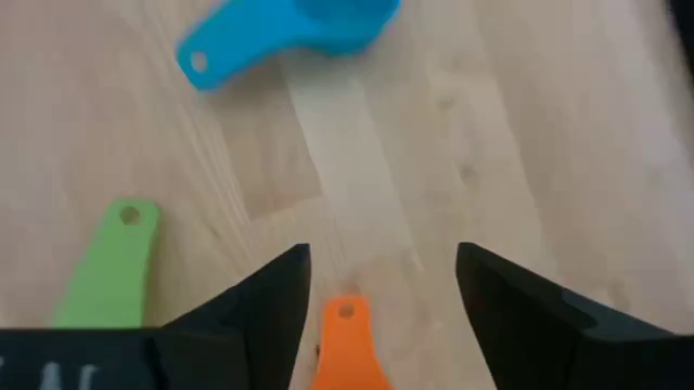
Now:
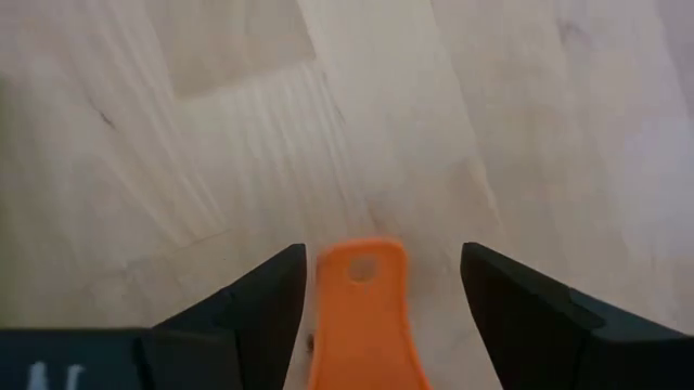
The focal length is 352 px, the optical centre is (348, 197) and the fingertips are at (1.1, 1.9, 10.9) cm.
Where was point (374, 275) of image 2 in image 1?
[353, 316]
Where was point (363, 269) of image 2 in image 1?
[346, 311]
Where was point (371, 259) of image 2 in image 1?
[351, 306]
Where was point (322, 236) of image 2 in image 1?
[324, 293]
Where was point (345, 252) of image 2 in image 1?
[336, 303]
